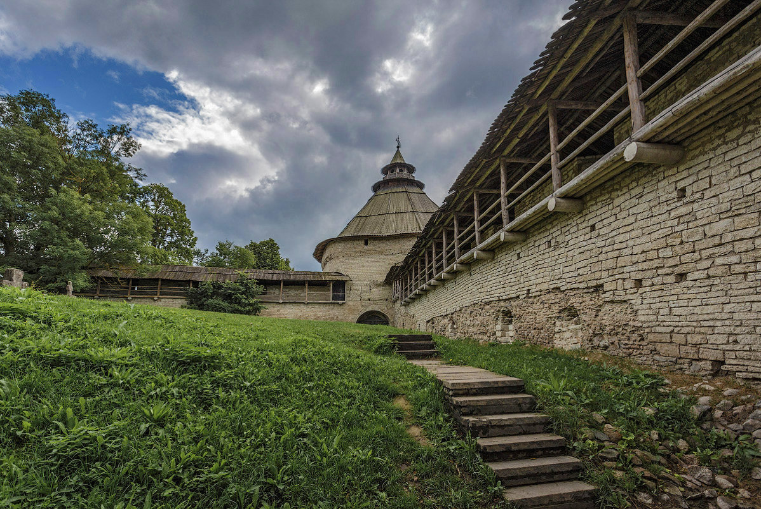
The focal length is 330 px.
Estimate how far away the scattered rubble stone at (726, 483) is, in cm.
289.6
